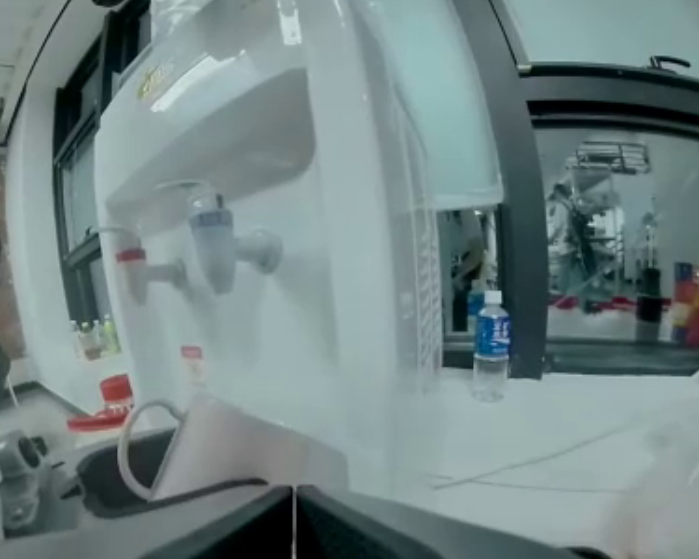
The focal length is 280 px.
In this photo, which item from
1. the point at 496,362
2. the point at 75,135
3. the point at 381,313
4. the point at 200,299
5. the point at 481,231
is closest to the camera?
the point at 381,313

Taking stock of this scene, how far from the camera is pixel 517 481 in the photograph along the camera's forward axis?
0.977 ft

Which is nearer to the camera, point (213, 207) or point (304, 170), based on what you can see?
point (213, 207)

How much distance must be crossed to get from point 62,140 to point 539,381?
3.002 m

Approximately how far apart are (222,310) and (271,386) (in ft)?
0.234

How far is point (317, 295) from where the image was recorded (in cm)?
16.8

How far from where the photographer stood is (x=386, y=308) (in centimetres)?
13.4

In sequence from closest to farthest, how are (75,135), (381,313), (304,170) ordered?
(381,313) < (304,170) < (75,135)

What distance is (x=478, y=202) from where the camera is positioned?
27.13 inches

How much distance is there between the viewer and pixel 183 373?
9.05 inches

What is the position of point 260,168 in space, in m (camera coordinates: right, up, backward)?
(-0.053, 0.071, -0.170)

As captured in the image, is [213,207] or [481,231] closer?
[213,207]

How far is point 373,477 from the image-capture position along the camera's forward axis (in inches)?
5.30

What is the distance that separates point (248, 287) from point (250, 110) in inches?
4.41

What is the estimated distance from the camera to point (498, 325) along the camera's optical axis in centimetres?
47.3

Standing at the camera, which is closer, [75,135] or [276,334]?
[276,334]

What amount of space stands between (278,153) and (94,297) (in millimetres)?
2225

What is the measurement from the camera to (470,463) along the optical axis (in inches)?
13.57

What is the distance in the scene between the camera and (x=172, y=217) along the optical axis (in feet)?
0.671

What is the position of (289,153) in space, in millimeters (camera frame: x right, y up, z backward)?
(-32, 74, -161)

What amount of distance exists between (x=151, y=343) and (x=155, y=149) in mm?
182

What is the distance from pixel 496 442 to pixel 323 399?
14.66 inches

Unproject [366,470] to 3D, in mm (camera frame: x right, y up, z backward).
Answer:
(14, -106, -137)
